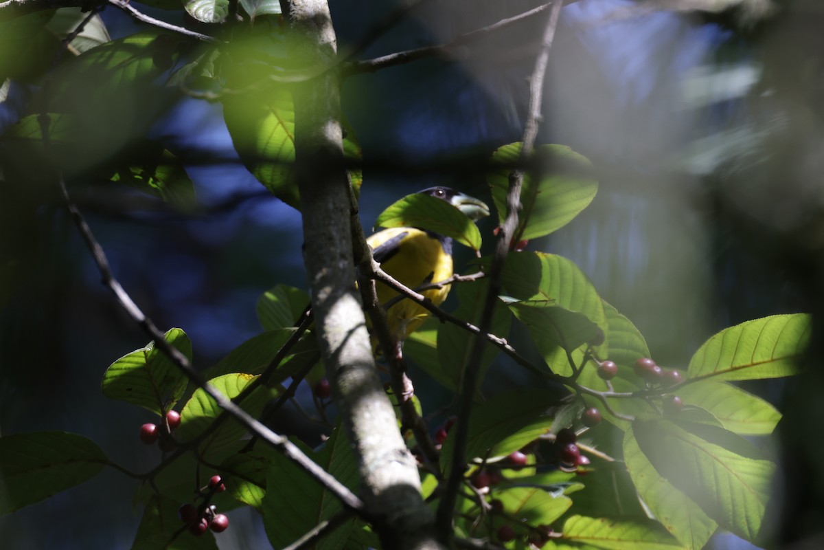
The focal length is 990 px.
Prompt: How far is the green leaf at 710,470 from where the picture was taken (mm)?
Response: roughly 604mm

Prompt: How far from the camera would you say the spot at pixel 606,260 is (mm)?
Response: roughly 890mm

Prompt: Depth reading at the spot at pixel 617,288 (mm)?
Response: roughly 882mm

